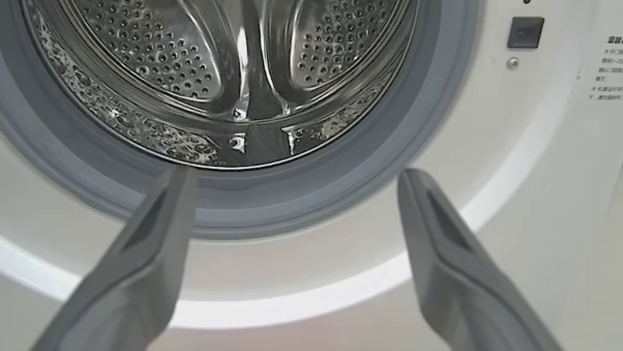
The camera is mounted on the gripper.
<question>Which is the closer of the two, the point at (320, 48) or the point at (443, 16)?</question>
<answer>The point at (443, 16) is in front.</answer>
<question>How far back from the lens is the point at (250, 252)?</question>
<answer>I'd estimate 38.5 centimetres.</answer>
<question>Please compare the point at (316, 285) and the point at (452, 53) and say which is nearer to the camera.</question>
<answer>The point at (452, 53) is nearer the lens.</answer>
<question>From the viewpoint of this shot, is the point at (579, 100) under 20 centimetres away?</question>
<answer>no</answer>
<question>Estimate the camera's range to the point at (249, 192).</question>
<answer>Roughly 36.8 centimetres.</answer>
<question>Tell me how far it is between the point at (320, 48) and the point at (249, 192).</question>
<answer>Straight line: 38.6 centimetres.</answer>
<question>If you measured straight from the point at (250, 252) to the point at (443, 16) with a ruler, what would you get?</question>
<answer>Straight line: 21.6 centimetres.</answer>
